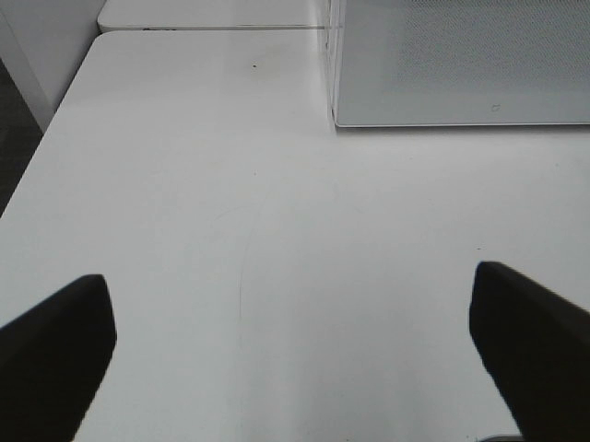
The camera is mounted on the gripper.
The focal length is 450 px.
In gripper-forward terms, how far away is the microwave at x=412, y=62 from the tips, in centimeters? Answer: 38.0 centimeters
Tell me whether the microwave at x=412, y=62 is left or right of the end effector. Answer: right
